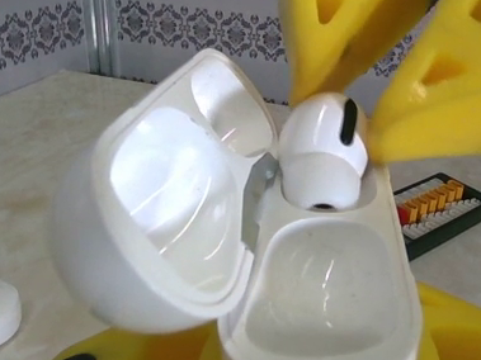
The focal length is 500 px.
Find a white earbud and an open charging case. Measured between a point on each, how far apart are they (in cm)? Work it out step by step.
White earbud: pixel (325, 150), depth: about 7.7 cm
Open charging case: pixel (311, 321), depth: about 5.9 cm
Offset in the image plane: about 1.9 cm
Depth offset = 7.7 - 5.9 = 1.8 cm
Distance = sqrt(offset in the image plane^2 + depth offset^2) = sqrt(1.9^2 + 1.8^2) = 2.6 cm
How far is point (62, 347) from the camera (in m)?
0.310
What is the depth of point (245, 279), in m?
0.062
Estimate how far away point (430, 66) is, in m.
0.077
